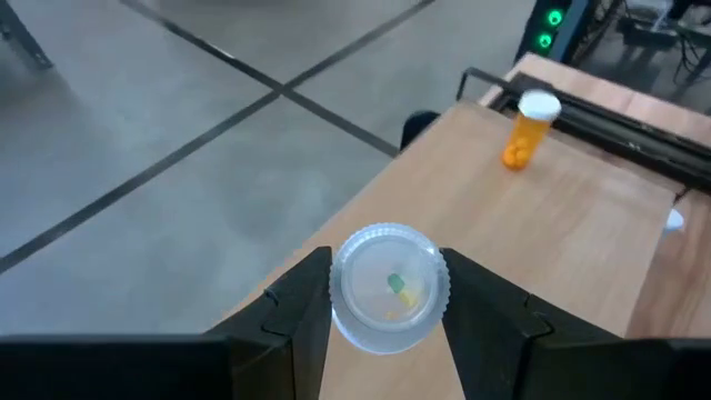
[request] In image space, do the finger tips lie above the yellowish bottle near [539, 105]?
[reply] no
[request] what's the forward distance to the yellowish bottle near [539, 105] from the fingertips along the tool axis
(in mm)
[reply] 167
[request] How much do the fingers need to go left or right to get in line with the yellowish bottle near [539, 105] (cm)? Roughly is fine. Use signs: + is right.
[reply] 12
